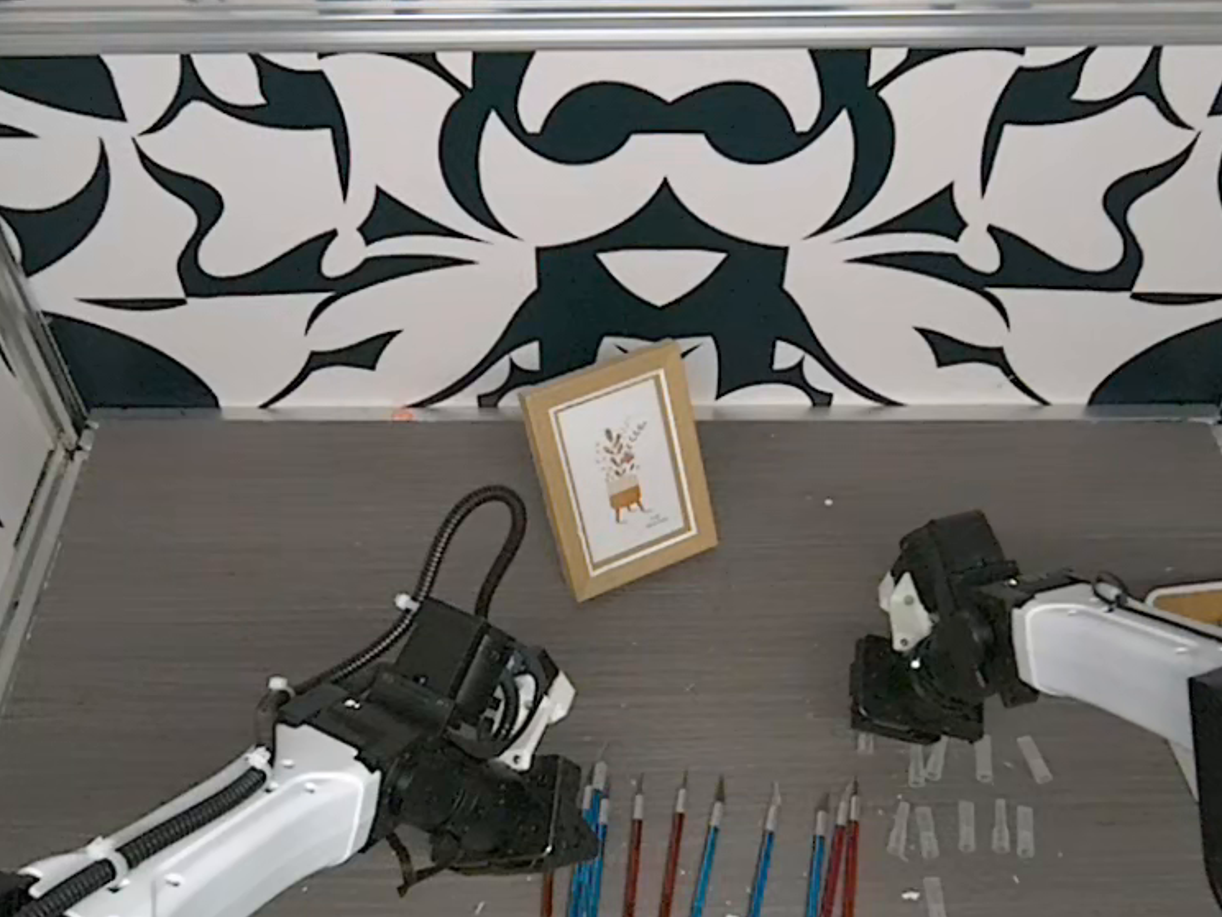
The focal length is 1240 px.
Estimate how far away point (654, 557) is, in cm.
109.4
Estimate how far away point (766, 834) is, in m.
0.951
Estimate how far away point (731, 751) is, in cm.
99.9
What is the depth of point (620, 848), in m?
0.948
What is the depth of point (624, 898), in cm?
92.5
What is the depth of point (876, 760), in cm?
99.3
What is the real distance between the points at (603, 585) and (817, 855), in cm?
29.2
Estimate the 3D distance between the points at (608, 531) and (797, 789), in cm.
27.1
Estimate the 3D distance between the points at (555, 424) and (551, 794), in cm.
35.9
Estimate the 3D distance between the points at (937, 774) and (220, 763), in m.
0.598
